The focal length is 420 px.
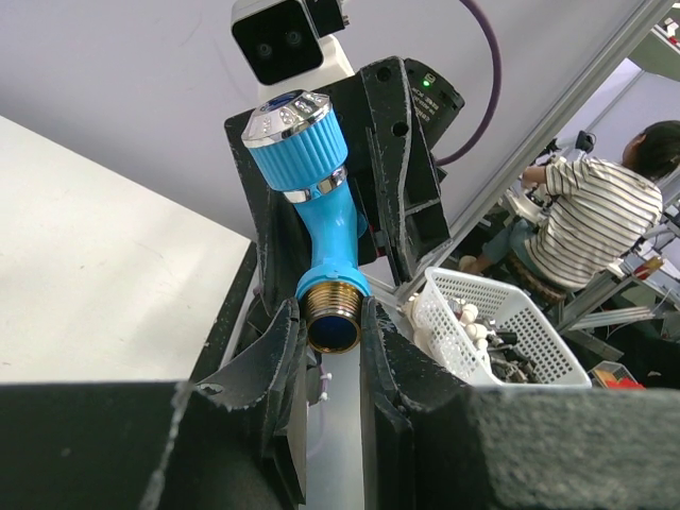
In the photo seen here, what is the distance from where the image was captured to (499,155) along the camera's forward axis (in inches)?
27.72

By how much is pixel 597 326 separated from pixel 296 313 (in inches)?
131.84

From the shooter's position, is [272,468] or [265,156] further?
[265,156]

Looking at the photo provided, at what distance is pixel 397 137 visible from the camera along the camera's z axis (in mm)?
197

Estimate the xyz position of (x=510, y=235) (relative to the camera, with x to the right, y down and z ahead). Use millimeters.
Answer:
(884, -138, 2187)

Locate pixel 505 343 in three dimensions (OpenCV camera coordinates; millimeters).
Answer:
(345, 174, 881)

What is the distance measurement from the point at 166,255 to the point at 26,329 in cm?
21.2

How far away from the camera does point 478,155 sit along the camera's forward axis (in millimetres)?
705

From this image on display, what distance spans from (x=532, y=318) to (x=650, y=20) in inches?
23.42

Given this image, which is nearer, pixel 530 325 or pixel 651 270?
pixel 530 325

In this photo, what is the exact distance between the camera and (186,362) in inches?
20.09

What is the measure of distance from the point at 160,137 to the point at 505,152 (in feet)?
1.894

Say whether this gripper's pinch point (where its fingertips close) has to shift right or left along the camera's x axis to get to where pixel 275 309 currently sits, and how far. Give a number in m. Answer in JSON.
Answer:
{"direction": "left", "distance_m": 0.025}

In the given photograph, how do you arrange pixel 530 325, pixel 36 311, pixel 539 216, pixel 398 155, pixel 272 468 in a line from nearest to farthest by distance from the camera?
pixel 272 468, pixel 398 155, pixel 36 311, pixel 530 325, pixel 539 216

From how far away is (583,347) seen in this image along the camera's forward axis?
2.825 m

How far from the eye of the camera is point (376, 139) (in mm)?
198

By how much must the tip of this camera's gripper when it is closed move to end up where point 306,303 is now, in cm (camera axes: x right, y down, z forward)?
(-1.1, -0.2, 0.2)

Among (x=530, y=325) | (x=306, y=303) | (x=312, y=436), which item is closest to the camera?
(x=306, y=303)

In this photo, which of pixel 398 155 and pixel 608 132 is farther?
pixel 608 132

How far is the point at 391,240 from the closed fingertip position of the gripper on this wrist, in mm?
37

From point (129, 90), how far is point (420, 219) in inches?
24.31

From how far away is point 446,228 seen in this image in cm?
22.4

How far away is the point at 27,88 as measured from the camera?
644 mm

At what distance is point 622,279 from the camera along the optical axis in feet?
7.548

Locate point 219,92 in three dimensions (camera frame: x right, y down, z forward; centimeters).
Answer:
(-19.3, -26.5, 65.2)

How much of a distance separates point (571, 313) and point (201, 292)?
2702mm

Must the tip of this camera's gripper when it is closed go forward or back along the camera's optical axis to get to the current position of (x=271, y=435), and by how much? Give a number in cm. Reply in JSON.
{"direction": "back", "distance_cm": 10.2}
